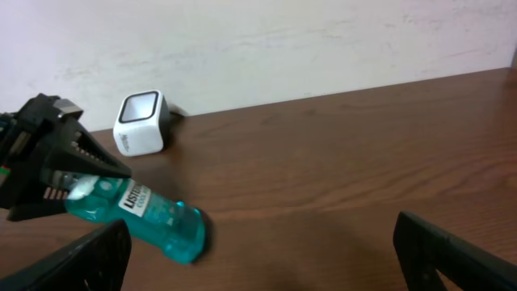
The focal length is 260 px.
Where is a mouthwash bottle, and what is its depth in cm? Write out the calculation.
Position in the image: (107, 199)
Edge pixels: (74, 183), (203, 242)
Size in the image = √((203 - 74)² + (242 - 183)²) = 142 px
Real size ≈ 13.2 cm
Distance from the camera = focal length · real size / size in the image = 260 · 13.2 / 142 = 24.2 cm
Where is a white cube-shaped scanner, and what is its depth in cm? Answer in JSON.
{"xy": [142, 124], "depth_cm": 46.8}
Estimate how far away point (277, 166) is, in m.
0.401
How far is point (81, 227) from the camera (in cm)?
35.6
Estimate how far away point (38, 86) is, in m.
0.583
